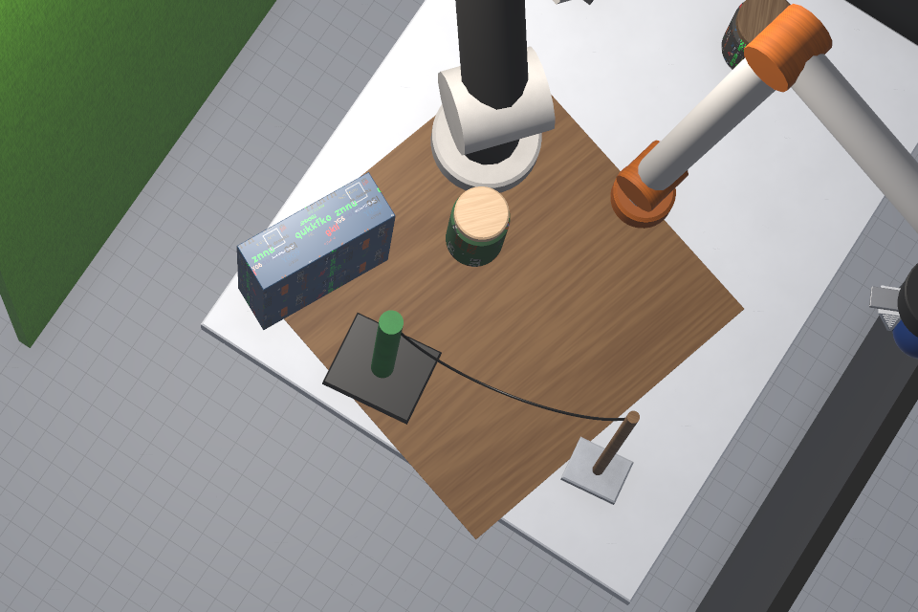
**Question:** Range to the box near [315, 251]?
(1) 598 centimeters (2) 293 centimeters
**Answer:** 2

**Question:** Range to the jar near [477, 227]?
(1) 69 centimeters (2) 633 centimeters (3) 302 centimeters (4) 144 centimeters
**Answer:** 3

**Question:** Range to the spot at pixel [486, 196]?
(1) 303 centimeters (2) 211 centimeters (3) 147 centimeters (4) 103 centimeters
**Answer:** 1

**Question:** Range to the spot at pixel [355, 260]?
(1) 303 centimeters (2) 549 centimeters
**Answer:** 1

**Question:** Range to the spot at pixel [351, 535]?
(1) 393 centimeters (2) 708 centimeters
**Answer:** 1

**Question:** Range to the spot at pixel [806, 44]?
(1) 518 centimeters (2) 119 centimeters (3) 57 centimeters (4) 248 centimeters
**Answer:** 4

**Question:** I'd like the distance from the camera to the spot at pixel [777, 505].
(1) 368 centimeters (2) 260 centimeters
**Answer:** 1

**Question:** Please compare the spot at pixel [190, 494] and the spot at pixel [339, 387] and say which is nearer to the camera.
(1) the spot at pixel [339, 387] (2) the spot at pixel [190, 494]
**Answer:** 1

